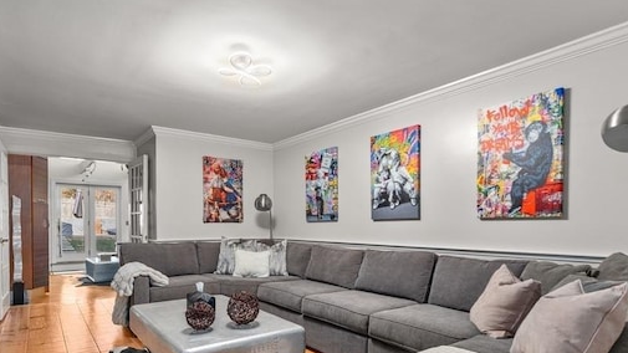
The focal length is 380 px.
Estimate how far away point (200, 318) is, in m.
2.146
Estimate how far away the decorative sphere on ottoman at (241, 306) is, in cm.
224.0
